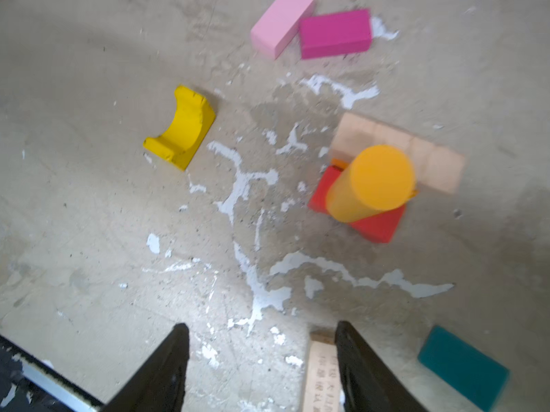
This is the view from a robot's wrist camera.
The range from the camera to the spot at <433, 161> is 14 centimetres.
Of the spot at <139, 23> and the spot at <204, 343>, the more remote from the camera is the spot at <139, 23>.
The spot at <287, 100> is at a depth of 21 centimetres.
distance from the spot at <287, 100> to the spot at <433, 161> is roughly 13 centimetres
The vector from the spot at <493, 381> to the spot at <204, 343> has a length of 20 centimetres.
